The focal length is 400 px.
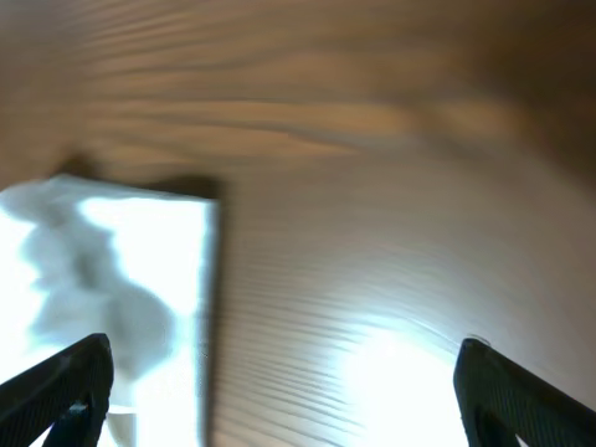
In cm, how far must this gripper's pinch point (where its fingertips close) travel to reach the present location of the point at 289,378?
13.5

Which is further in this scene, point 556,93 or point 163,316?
point 163,316

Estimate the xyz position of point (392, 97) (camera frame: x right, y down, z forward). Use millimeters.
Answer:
(43, -57, 183)

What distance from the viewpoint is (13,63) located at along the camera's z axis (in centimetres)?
32.4

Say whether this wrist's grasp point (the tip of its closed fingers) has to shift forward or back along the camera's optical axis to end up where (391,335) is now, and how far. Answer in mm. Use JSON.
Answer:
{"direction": "forward", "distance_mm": 97}

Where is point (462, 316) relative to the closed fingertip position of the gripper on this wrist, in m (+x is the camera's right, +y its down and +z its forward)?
(0.074, 0.006, 0.082)

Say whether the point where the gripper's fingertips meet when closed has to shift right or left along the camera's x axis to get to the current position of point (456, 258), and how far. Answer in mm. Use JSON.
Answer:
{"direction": "right", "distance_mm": 72}

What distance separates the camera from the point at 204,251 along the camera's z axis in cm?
22.4

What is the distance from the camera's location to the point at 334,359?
20.7 centimetres

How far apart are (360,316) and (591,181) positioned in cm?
10.9

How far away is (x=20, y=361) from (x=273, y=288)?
0.511ft

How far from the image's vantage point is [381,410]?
0.20 metres

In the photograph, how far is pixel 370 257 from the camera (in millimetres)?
194

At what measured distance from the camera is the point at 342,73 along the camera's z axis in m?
0.19

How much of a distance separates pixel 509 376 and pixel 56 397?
8.4 centimetres

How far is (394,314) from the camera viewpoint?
0.624 feet

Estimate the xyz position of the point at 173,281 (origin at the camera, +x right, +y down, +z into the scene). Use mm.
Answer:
(-70, 32, 223)

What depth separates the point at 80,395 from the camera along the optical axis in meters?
0.08

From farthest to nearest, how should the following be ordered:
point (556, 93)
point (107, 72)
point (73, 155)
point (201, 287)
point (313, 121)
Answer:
point (73, 155)
point (107, 72)
point (201, 287)
point (313, 121)
point (556, 93)

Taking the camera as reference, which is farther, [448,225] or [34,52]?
[34,52]

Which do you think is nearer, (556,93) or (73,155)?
(556,93)

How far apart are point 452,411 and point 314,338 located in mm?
71

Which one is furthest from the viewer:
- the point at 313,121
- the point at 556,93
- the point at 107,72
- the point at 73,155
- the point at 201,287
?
the point at 73,155

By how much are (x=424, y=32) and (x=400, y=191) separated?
0.07 meters

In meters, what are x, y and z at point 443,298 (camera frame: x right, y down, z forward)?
(0.064, 0.033, 0.179)

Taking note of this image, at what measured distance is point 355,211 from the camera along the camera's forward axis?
0.20 metres

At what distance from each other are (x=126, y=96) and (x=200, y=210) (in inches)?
4.18
